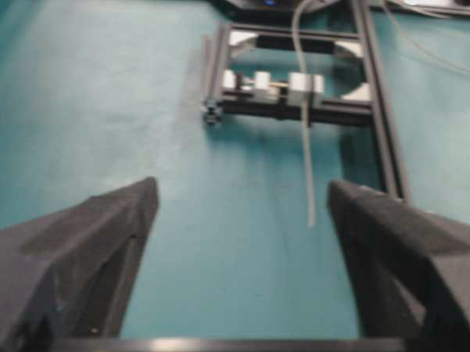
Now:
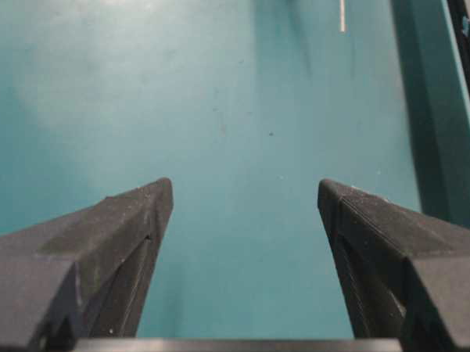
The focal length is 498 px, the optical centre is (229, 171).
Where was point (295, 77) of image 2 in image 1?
[276, 254]
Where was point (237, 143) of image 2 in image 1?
[232, 300]
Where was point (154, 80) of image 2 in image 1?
[176, 248]
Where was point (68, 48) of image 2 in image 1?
hidden
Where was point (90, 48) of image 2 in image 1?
hidden
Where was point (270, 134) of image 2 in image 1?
[256, 295]
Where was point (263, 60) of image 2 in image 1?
[254, 240]
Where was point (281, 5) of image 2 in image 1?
[268, 202]
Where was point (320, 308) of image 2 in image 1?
out of view
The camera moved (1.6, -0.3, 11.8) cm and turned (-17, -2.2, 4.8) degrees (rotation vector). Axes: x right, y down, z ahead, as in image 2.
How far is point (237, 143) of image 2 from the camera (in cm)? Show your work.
Match in image 1: (232, 300)
Lens distortion: small
With the camera's turn undone = (232, 300) rotated by (17, 2.2, -4.8) degrees = (255, 148)
Shift in x = 255 - 237 = 18 px
Pixels from centre = 255 - 229 = 26 px
Depth = (focal length · move right - pixels from centre · move ahead) / shift = (498 · 1.6 - 26 · 11.8) / 18 = (796.8 - 306.8) / 18 = 490 / 18 = 27.2 cm
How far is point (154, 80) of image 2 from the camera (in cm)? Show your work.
Match in image 1: (176, 248)
Lens distortion: small
With the camera's turn undone = (176, 248) rotated by (17, 2.2, -4.8) degrees = (196, 103)
Shift in x = 196 - 154 = 42 px
Pixels from centre = 196 - 229 = -33 px
Depth = (focal length · move right - pixels from centre · move ahead) / shift = (498 · 1.6 - (-33) · 11.8) / 42 = (796.8 - (-389.4)) / 42 = 1186.2 / 42 = 28.2 cm
